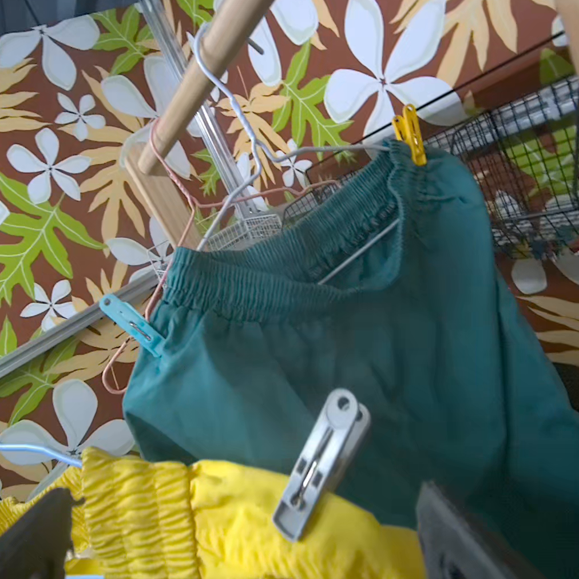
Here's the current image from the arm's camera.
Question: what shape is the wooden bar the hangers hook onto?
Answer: A round rod, cylindrical

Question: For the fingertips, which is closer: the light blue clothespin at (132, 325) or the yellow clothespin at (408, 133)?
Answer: The light blue clothespin.

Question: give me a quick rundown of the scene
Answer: Elastic-waist clothes are hanging from wire hangers, held with clothespins, with a wooden rod above. Behind them is a brown surface with a bold flower and leaf print, plus a black wire basket off to the right.

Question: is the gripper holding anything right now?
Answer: No, the jaws look open with nothing clamped between them.

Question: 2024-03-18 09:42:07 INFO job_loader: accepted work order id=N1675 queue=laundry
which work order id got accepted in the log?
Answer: N1675

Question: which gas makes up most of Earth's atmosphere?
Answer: Nitrogen

